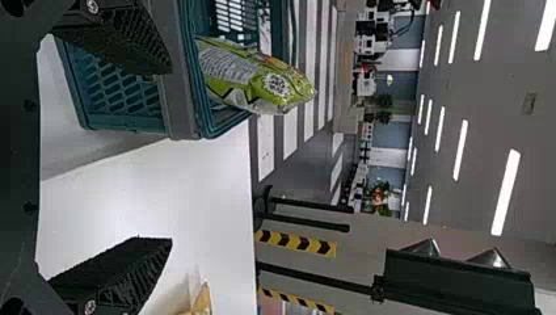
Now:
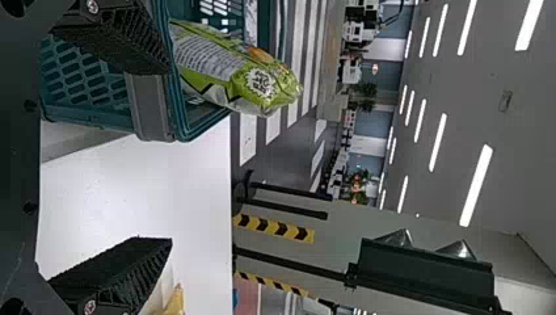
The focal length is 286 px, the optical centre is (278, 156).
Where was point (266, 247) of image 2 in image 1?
[289, 262]
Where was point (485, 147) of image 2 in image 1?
[512, 152]
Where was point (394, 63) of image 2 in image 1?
[408, 73]
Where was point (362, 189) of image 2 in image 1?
[384, 202]
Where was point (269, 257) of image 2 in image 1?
[292, 271]
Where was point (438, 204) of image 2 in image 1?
[466, 213]
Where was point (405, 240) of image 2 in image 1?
[433, 251]
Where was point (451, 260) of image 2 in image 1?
[485, 270]
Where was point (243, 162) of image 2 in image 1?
[262, 177]
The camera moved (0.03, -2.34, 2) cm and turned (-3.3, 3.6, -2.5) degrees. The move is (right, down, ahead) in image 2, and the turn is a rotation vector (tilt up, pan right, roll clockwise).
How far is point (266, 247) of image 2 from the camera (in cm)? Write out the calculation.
Match in image 1: (289, 262)
Lens distortion: small
Without the rotation = (289, 262) rotated by (3.3, -3.6, 2.5) degrees = (267, 244)
Shift in y = 244 - 247 = -3 px, too small to triangulate
Depth ~ 276.3 cm
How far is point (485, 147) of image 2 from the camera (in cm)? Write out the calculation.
Match in image 1: (512, 152)
Lens distortion: small
Without the rotation = (512, 152) rotated by (3.3, -3.6, 2.5) degrees = (484, 145)
Shift in y = 145 - 147 = -2 px, too small to triangulate
Depth ~ 369.9 cm
